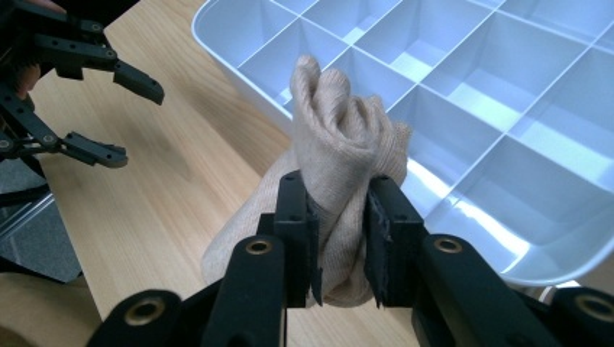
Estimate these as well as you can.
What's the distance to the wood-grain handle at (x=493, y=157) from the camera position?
I can't tell, because I don't see any wood-grain handle.

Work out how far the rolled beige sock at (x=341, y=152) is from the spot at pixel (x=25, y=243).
166.0 centimetres

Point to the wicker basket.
I don't see a wicker basket.

